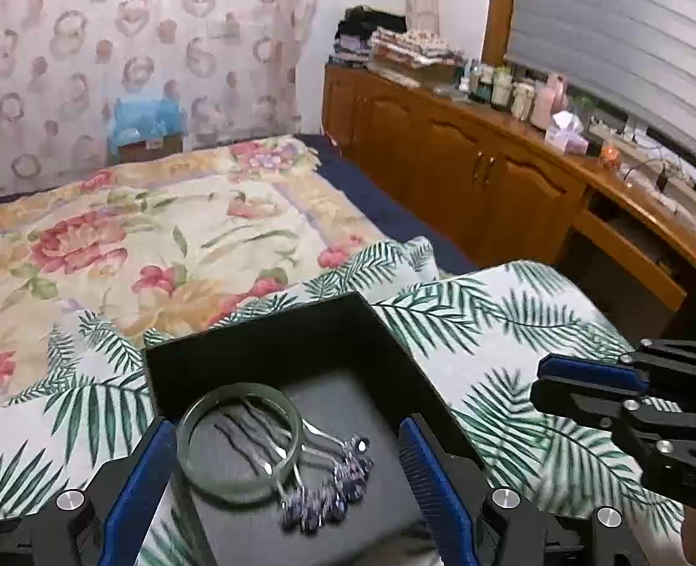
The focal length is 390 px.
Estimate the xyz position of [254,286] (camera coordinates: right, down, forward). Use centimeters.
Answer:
(-17.6, 0.5, 72.0)

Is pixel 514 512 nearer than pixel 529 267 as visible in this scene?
Yes

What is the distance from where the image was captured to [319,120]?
83.26 inches

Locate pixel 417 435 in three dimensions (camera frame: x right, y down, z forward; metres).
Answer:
(0.021, 0.043, 0.105)

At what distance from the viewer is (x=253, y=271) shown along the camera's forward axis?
76.3cm

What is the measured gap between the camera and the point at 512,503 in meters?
0.072

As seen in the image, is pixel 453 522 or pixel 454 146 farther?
pixel 454 146

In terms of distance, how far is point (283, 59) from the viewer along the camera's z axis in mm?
1749

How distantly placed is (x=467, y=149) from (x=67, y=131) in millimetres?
1736

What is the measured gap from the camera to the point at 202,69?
1.589 metres

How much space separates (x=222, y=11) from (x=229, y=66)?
303 millimetres

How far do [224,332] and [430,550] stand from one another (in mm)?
163

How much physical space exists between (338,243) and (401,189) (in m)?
0.964

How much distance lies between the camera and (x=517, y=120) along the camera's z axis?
53.87 inches

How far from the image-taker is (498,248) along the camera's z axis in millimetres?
1372

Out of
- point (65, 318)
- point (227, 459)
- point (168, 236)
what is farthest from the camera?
point (168, 236)

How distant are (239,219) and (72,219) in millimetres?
474

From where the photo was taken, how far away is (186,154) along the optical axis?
3.846ft

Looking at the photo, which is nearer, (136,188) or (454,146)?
(136,188)

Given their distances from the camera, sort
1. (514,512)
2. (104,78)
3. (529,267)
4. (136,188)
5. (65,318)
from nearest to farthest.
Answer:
(514,512) < (529,267) < (65,318) < (136,188) < (104,78)

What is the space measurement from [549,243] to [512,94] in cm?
73.1

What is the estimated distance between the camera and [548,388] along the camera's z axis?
155mm

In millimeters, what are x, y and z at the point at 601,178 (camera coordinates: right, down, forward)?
(806, -341, 1001)
